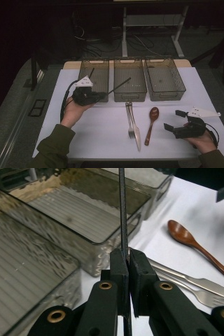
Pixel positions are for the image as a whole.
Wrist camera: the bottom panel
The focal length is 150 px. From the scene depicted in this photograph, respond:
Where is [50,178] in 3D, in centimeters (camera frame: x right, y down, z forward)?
(-14.9, -17.8, 36.8)

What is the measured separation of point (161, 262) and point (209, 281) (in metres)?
0.080

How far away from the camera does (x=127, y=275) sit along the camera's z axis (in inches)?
3.05

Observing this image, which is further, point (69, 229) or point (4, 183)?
point (4, 183)

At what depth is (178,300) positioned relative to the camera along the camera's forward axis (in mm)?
61

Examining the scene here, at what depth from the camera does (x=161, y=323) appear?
6.6cm

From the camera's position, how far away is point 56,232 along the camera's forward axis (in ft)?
0.689

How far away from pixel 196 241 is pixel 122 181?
25.2cm

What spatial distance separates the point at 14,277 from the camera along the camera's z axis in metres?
0.219

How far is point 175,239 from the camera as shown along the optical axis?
1.014 feet

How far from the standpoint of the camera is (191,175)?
54.8cm

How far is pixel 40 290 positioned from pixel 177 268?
221mm

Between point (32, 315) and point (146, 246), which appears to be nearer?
point (32, 315)

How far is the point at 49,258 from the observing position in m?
0.205

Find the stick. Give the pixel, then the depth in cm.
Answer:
(122, 210), 11.5 cm

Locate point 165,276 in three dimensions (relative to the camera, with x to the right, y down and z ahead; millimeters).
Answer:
(86, 39, 244)

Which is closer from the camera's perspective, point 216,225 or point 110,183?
point 110,183

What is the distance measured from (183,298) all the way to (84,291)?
176mm
